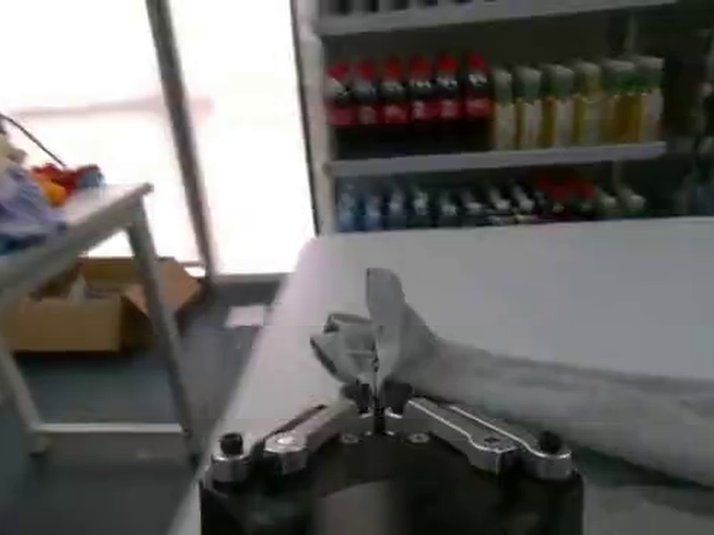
Input: Depth of the point at (x=214, y=146) from the viewer?
[1] 5.99m
[2] 2.86m
[3] 4.14m
[4] 1.97m
Output: [4]
Input: Quick one: the point at (x=95, y=92) nearer the lens than the point at (x=416, y=183)?
[1] No
[2] Yes
Output: [1]
Input: Depth estimate for the point at (x=93, y=29), please.
[1] 1.85m
[2] 2.96m
Output: [1]
Input: At what distance from the camera does the point at (x=662, y=124) appear?
[1] 1.25m
[2] 0.65m
Output: [1]
Input: Range to the point at (x=663, y=172)?
[1] 3.05m
[2] 1.28m
[3] 4.72m
[4] 1.97m
Output: [2]
Input: Work out how far the point at (x=404, y=154) is from the camera's viewpoint.
[1] 7.70m
[2] 1.29m
[3] 4.24m
[4] 2.34m
Output: [2]
Input: How long would a straight line from the point at (x=416, y=183) to the point at (x=214, y=146) be?
[1] 0.92m
[2] 1.84m
Output: [1]
